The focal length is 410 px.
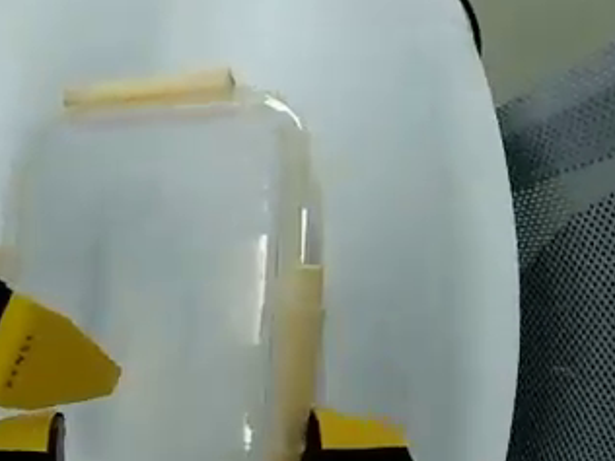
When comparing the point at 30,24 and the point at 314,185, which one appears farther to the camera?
the point at 30,24

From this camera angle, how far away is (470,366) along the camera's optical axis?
178 millimetres

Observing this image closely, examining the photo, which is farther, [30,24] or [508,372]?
[30,24]

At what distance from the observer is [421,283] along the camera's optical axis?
18.5 cm

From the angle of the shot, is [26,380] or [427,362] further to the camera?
[427,362]

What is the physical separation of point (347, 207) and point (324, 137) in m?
0.036

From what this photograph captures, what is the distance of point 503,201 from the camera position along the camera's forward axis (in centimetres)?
19.0

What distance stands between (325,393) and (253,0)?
211 millimetres

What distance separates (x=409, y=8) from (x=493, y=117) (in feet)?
0.251

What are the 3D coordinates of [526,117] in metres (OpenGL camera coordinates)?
(0.117, 0.055, -0.186)

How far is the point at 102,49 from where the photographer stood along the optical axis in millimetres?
210

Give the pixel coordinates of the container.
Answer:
[164, 316]

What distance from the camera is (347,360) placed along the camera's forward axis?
0.180 m

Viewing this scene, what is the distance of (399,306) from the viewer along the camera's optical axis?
183mm

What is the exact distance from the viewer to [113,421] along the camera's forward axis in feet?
0.564

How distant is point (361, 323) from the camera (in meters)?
0.182

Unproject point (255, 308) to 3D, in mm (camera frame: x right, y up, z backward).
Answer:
(-22, -34, -179)

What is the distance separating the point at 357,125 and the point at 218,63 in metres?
0.080
